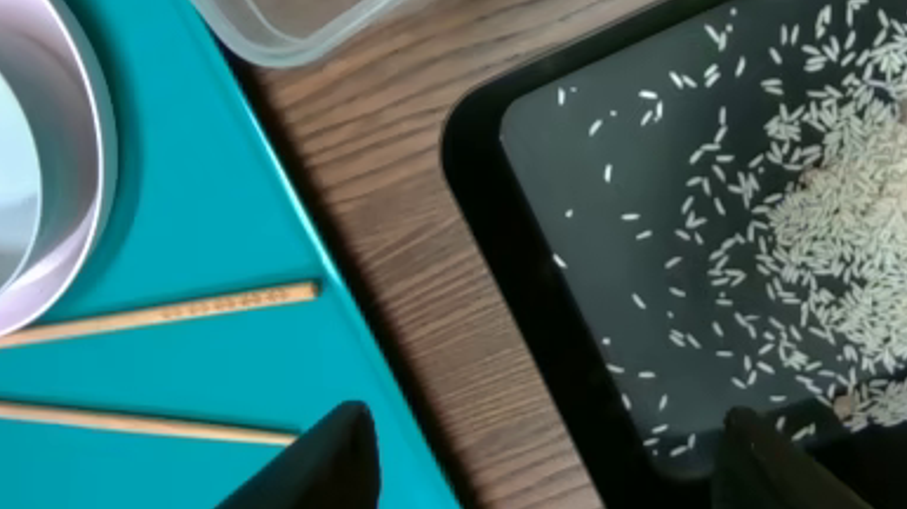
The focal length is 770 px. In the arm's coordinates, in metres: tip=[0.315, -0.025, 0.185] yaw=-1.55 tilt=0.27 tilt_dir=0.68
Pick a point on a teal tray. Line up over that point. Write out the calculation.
Teal tray: pixel (1, 507)
Where the gripper would land: (631, 150)
Gap right in the picture ≈ -0.305 m
Gap up in the picture ≈ -0.194 m
Picture right, in the arm's axes = (cos(yaw), sin(yaw)) = (cos(-1.55), sin(-1.55)) = (0.021, -1.000)
Picture up, in the arm's axes = (-sin(yaw), cos(yaw)) = (1.000, 0.021)
Move = gap right × picture right + gap up × picture up = -0.305 × (0.021, -1.000) + (-0.194) × (1.000, 0.021) = (-0.200, 0.301) m
Target = tip + move = (0.315, -0.025) + (-0.200, 0.301) = (0.115, 0.276) m
Length of the move = √((-0.200)² + 0.301²) = 0.361 m
Lined up before the move (within 0.02 m)? 0.361 ≥ 0.02, so no
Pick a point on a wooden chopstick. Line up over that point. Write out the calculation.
Wooden chopstick: pixel (253, 300)
Where the gripper would land: (631, 150)
Gap right in the picture ≈ -0.157 m
Gap up in the picture ≈ -0.071 m
Picture right, in the arm's axes = (cos(yaw), sin(yaw)) = (cos(-1.55), sin(-1.55)) = (0.021, -1.000)
Picture up, in the arm's axes = (-sin(yaw), cos(yaw)) = (1.000, 0.021)
Move = gap right × picture right + gap up × picture up = -0.157 × (0.021, -1.000) + (-0.071) × (1.000, 0.021) = (-0.074, 0.156) m
Target = tip + move = (0.315, -0.025) + (-0.074, 0.156) = (0.241, 0.131) m
Length of the move = √((-0.074)² + 0.156²) = 0.173 m
Lined up before the move (within 0.02 m)? 0.173 ≥ 0.02, so no
